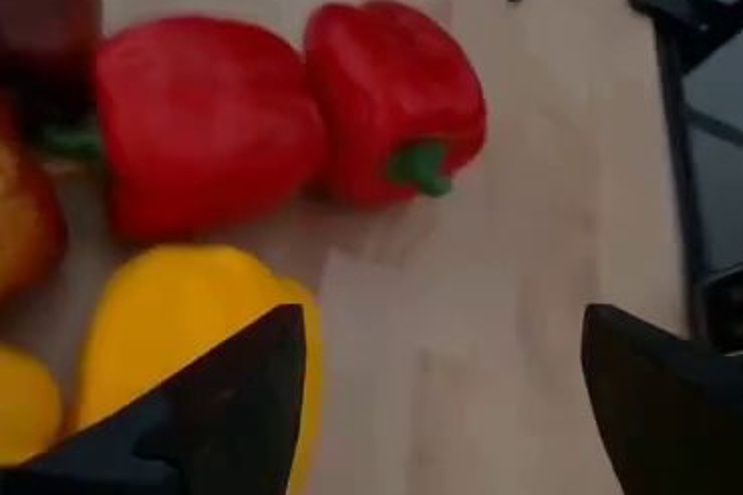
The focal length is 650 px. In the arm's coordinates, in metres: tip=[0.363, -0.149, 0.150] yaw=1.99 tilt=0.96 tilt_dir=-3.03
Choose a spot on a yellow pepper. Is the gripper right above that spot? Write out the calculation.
Yellow pepper: at (188, 292)
Where the gripper would land: (254, 484)
Error right in the picture ≈ -0.038 m
Error up in the picture ≈ 0.039 m
Picture right, in the arm's axes = (cos(yaw), sin(yaw)) = (cos(1.99), sin(1.99)) = (-0.407, 0.913)
Picture up, in the arm's axes = (-sin(yaw), cos(yaw)) = (-0.913, -0.407)
Move = error right × picture right + error up × picture up = -0.038 × (-0.407, 0.913) + 0.039 × (-0.913, -0.407) = (-0.020, -0.051) m
Target = tip + move = (0.363, -0.149) + (-0.020, -0.051) = (0.343, -0.200) m
Length of the move = √((-0.020)² + (-0.051)²) = 0.055 m
Lined up (within 0.02 m)? 0.055 ≥ 0.02, so no
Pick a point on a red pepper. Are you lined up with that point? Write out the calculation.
Red pepper: at (389, 67)
Where the gripper would land: (254, 484)
Error right in the picture ≈ 0.019 m
Error up in the picture ≈ 0.135 m
Picture right, in the arm's axes = (cos(yaw), sin(yaw)) = (cos(1.99), sin(1.99)) = (-0.407, 0.913)
Picture up, in the arm's axes = (-sin(yaw), cos(yaw)) = (-0.913, -0.407)
Move = error right × picture right + error up × picture up = 0.019 × (-0.407, 0.913) + 0.135 × (-0.913, -0.407) = (-0.131, -0.038) m
Target = tip + move = (0.363, -0.149) + (-0.131, -0.038) = (0.232, -0.187) m
Length of the move = √((-0.131)² + (-0.038)²) = 0.136 m
Lined up (within 0.02 m)? 0.136 ≥ 0.02, so no
